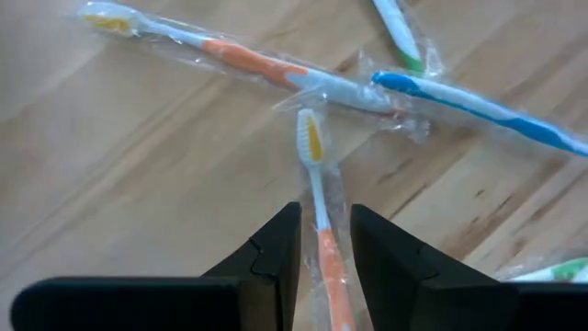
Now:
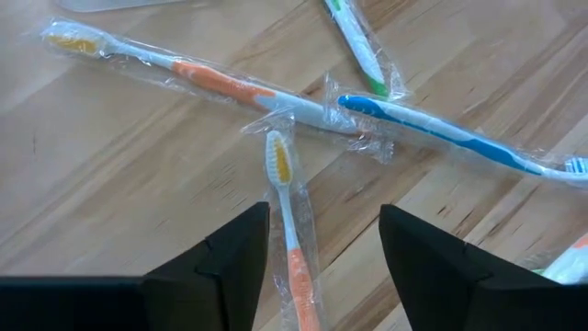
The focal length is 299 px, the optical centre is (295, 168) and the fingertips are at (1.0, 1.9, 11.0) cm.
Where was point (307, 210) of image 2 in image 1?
[339, 190]
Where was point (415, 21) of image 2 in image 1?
out of view
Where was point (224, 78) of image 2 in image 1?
[255, 56]
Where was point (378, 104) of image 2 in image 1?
[414, 81]
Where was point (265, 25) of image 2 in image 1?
[296, 0]
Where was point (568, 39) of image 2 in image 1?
out of view
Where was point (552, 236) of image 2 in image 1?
out of view
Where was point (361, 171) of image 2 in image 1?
[395, 151]
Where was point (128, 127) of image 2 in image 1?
[159, 107]
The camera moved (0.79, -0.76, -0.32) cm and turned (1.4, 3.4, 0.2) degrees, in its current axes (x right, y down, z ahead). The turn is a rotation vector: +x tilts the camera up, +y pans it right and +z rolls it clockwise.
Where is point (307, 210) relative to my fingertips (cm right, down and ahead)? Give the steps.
Same point in image 1: (339, 190)
Lens distortion: small
Without the rotation = (339, 190) rotated by (-1.4, -3.4, -0.2) degrees = (321, 197)
Parallax in x = 321 - 307 = 14 px
Pixels from centre = 321 - 295 = 26 px
Depth = (focal length * move right - pixels from centre * move ahead) / parallax = (299 * 0.79 - 26 * (-0.32)) / 14 = (236.21 - (-8.32)) / 14 = 244.53 / 14 = 17.5 cm
Right of the camera = (x - centre x) * depth / focal length = (307 - 295) * 17.5 / 299 = 0.7 cm
Down from the camera = (y - centre y) * depth / focal length = (210 - 168) * 17.5 / 299 = 2.5 cm
From the fingertips = (right, down, depth) - fingertips = (0.7, 2.5, 17.5) - (1.0, 1.9, 11.0) = (-0.3, 0.6, 6.5) cm
Between the fingers? no
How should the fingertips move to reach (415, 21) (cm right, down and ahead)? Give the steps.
Same point in image 1: out of view, so can't triangulate
Depth: about 19.3 cm
Right of the camera = (x - centre x) * depth / focal length = (415 - 295) * 19.3 / 299 = 7.7 cm
Down from the camera = (y - centre y) * depth / focal length = (21 - 168) * 19.3 / 299 = -9.5 cm
From the fingertips = (right, down, depth) - fingertips = (7.7, -9.5, 19.3) - (1.0, 1.9, 11.0) = (6.7, -11.4, 8.3) cm
Between the fingers? no
